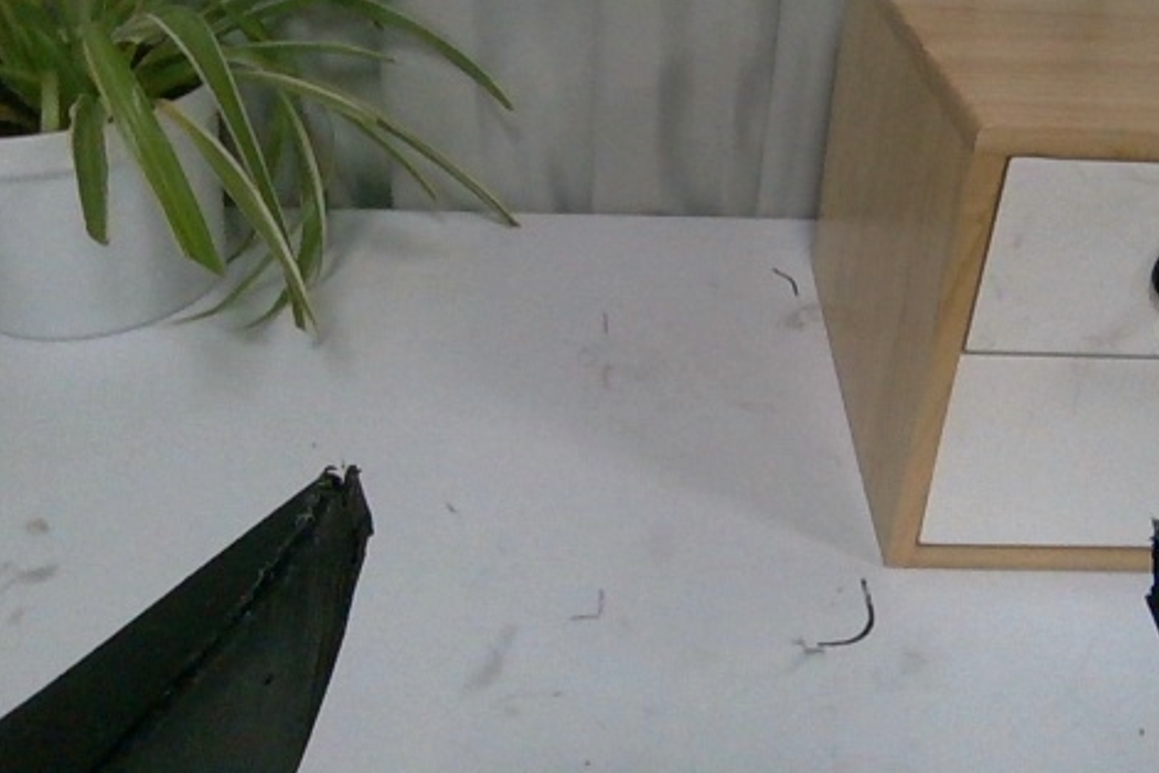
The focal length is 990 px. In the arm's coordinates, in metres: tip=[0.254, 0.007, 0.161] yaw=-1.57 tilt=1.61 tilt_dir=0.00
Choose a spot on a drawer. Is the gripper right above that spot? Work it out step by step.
Drawer: at (1076, 262)
Going straight down, the gripper lands: below the picture
Error right in the picture ~ 0.144 m
Error up in the picture ~ 0.227 m
Picture right, in the arm's axes = (cos(yaw), sin(yaw)) = (cos(-1.57), sin(-1.57)) = (0.001, -1.000)
Picture up, in the arm's axes = (-sin(yaw), cos(yaw)) = (1.000, 0.001)
Move = error right * picture right + error up * picture up = 0.144 * (0.001, -1.000) + 0.227 * (1.000, 0.001) = (0.227, -0.144) m
Goal = tip + move = (0.254, 0.007) + (0.227, -0.144) = (0.481, -0.137) m
Distance to move = sqrt(0.227**2 + (-0.144)**2) = 0.269 m
Lined up (within 0.02 m)? 0.269 >= 0.02, so no
